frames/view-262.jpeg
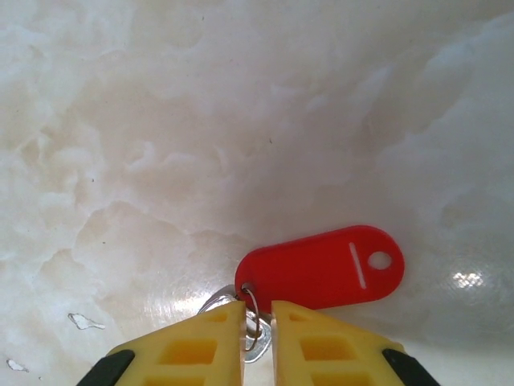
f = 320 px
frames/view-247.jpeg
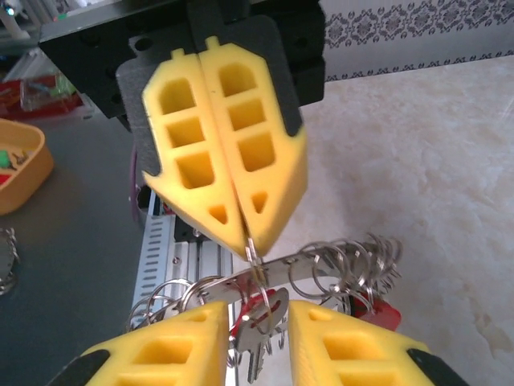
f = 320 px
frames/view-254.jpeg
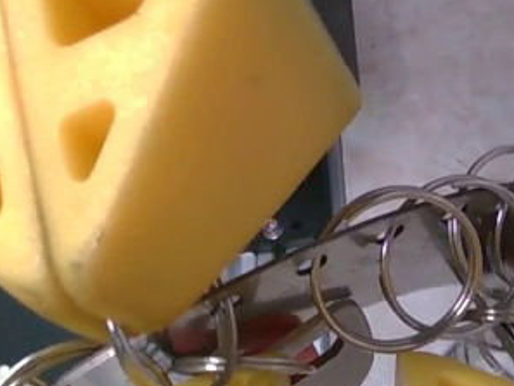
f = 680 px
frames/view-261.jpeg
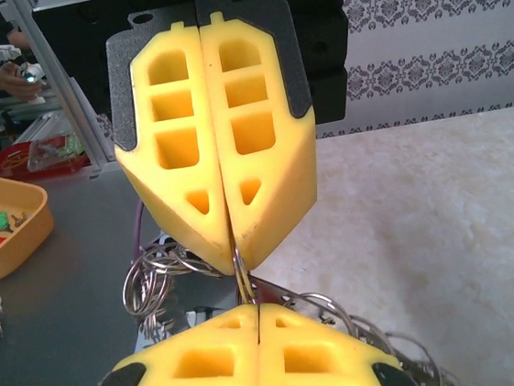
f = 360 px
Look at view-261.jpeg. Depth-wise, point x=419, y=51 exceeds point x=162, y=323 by 9.5 inches.
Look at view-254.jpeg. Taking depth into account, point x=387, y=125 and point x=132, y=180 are 16.7 inches apart.
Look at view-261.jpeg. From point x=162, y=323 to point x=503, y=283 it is 15.6 inches.
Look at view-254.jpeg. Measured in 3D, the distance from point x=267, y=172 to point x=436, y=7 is 19.1 inches.
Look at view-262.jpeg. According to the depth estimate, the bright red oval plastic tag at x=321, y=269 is 3.5 inches from the camera.
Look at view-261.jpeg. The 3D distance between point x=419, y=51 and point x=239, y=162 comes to 28.2 inches.
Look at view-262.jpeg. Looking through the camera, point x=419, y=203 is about 3.2 inches away.
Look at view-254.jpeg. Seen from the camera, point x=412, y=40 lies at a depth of 19.8 inches.
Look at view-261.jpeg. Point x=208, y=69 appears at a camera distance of 3.7 inches.
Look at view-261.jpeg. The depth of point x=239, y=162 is 3.3 inches.
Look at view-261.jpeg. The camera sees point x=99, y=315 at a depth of 18.0 inches.
